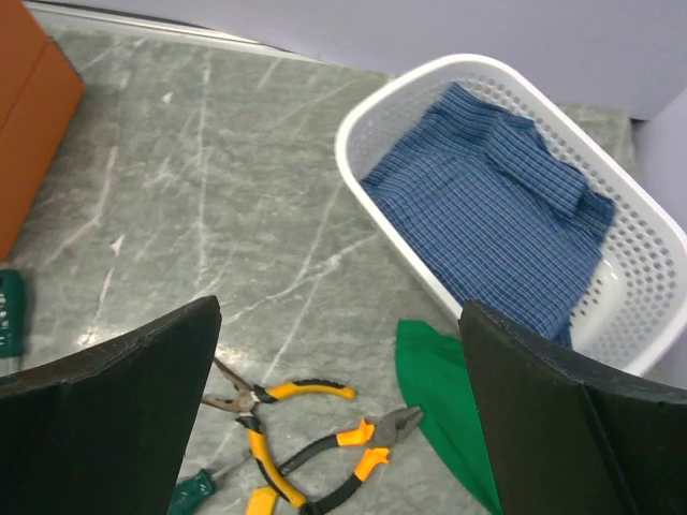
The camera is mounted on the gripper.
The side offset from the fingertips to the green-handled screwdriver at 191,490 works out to 13.1 cm left.
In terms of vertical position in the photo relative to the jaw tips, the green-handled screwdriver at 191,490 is further down.
